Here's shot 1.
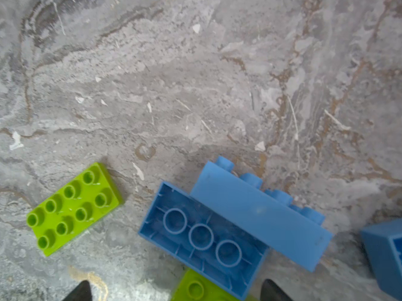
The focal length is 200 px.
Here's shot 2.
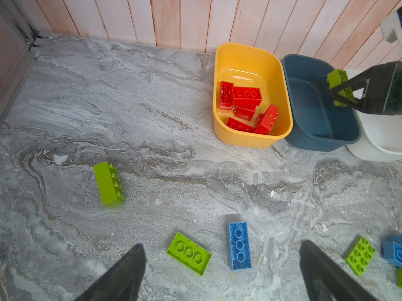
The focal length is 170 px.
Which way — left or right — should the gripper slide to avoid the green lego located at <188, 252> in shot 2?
right
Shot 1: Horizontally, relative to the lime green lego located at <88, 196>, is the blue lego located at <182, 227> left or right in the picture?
right
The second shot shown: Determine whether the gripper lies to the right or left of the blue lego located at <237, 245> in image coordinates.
left
